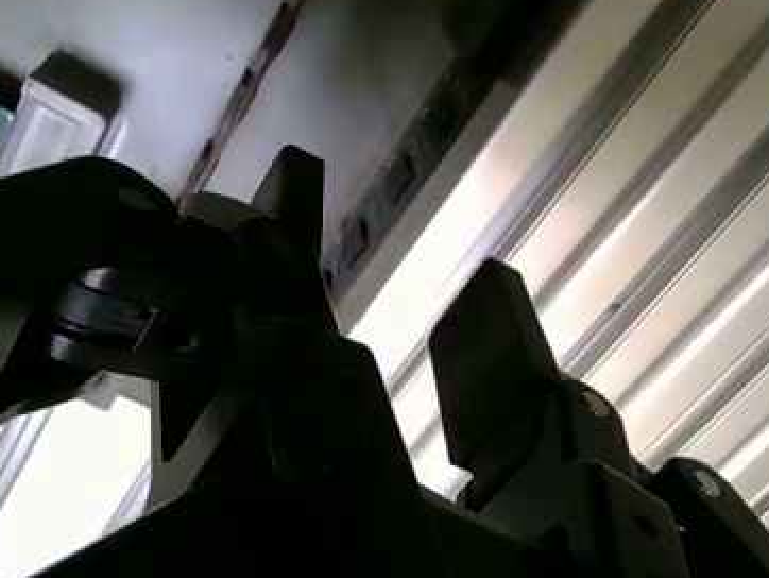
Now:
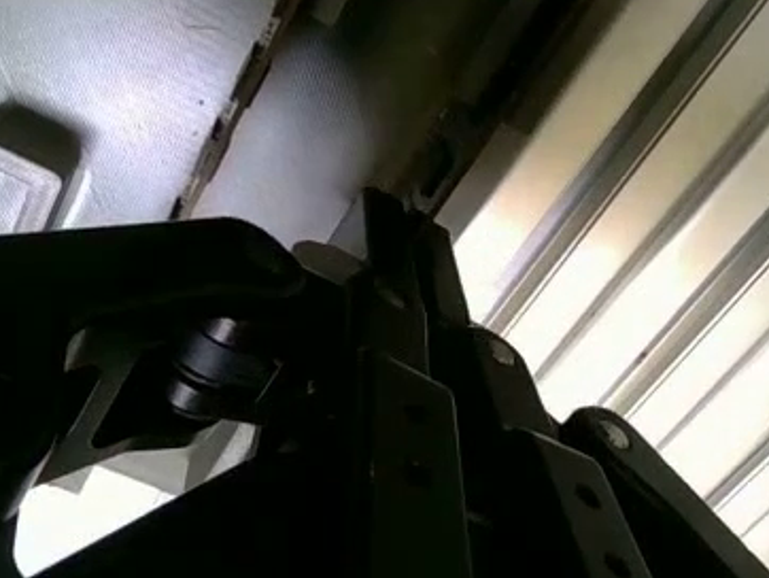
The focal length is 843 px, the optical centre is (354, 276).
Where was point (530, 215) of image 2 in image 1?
[519, 164]
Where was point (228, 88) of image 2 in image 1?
[256, 43]
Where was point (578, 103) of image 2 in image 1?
[567, 63]
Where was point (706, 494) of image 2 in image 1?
[676, 427]
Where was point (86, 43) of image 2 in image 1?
out of view
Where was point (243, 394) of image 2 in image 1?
moved
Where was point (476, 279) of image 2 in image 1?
[472, 222]
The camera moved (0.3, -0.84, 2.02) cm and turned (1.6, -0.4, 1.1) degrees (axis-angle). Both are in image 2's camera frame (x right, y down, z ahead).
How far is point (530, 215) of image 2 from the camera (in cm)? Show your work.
Same point in image 1: (519, 164)
Lens distortion: small
With the camera's turn undone = (519, 164) rotated by (-1.6, 0.4, -1.1) degrees = (523, 185)
Parallax in y = 185 − 215 = -30 px
Pixels from centre = 185 − 276 = -91 px
Depth = (focal length × move down − pixels from centre × move ahead) / parallax = (843 × (-0.84) − (-91) × 2.02) / (-30) = (-708.12 − (-183.82)) / (-30) = -524.3 / (-30) = 17.5 cm
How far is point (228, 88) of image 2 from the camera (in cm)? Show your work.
Same point in image 1: (256, 43)
Lens distortion: small
With the camera's turn undone = (256, 43) rotated by (-1.6, 0.4, -1.1) degrees = (258, 70)
Parallax in x = 258 − 228 = 30 px
Pixels from centre = 258 − 354 = -96 px
Depth = (focal length × move right − pixels from centre × move ahead) / parallax = (843 × 0.3 − (-96) × 2.02) / 30 = (252.9 − (-193.92)) / 30 = 446.82 / 30 = 14.9 cm
